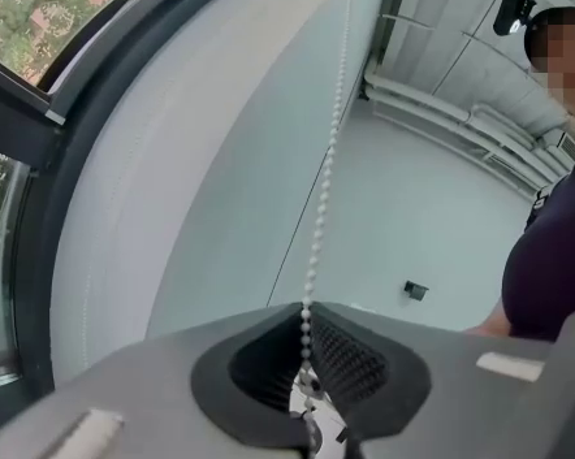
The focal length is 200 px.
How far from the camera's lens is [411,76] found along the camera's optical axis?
131.8cm

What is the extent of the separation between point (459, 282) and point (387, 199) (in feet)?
3.77

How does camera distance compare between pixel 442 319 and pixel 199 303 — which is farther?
pixel 442 319

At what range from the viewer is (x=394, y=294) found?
159.3 centimetres

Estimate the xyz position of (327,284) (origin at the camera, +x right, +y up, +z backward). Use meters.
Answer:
(0.332, -0.470, -1.636)

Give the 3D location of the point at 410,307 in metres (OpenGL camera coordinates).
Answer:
(1.112, -0.747, -1.571)

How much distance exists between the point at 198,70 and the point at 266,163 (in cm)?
15.9

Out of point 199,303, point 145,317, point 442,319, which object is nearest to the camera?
point 145,317

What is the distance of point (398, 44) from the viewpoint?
96.6 centimetres

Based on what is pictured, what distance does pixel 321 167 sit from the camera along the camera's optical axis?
3.299ft

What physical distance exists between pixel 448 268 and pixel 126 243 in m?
2.23

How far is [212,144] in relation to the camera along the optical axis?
0.17m

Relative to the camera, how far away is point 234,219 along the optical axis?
0.887ft

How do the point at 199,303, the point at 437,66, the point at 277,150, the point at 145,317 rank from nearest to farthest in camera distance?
the point at 145,317 → the point at 199,303 → the point at 277,150 → the point at 437,66

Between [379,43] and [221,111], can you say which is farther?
[379,43]

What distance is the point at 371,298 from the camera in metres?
1.60

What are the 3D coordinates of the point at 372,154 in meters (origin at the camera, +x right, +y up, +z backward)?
(0.828, 0.731, -1.715)

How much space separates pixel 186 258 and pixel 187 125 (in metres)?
0.14

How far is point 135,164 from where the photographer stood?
19.1 centimetres

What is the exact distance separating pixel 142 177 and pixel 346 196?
168.0 centimetres

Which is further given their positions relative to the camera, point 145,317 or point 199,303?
point 199,303

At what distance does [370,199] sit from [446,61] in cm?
143.9

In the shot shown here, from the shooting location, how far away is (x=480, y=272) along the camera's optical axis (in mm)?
1503
